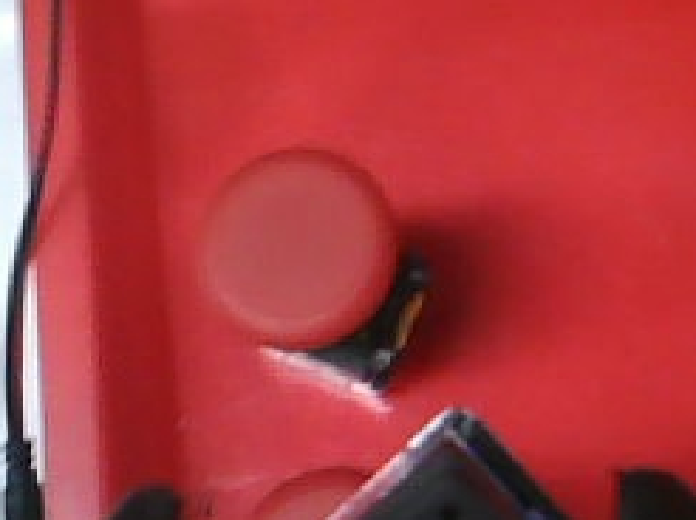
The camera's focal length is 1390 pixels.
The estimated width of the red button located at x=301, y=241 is 3.6 cm.
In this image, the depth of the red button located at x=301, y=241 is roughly 26.0 cm.
